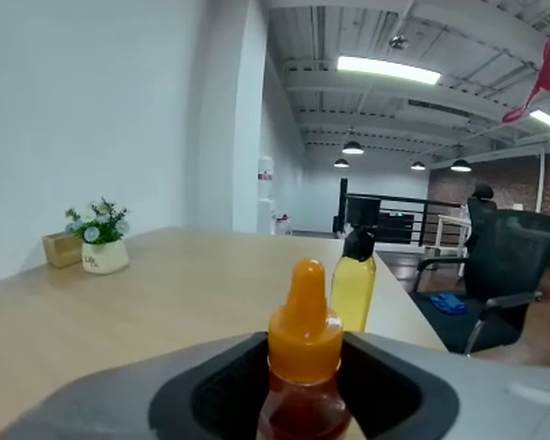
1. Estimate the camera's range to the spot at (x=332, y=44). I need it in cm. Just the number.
204.8
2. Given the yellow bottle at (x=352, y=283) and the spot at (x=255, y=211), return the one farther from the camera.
spot at (x=255, y=211)
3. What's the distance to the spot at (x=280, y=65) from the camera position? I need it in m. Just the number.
2.495
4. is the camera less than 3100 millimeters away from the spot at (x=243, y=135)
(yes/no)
Yes
